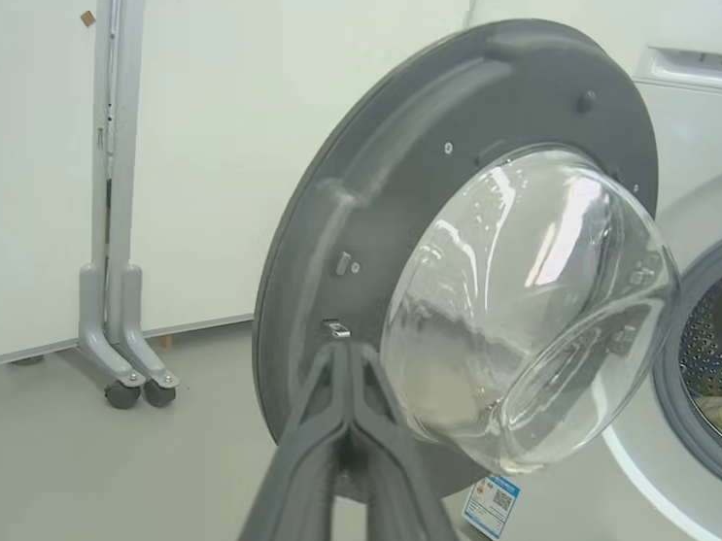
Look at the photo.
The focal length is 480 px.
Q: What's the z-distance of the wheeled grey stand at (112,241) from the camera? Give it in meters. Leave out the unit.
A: 0.949
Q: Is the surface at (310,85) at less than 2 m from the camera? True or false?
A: true
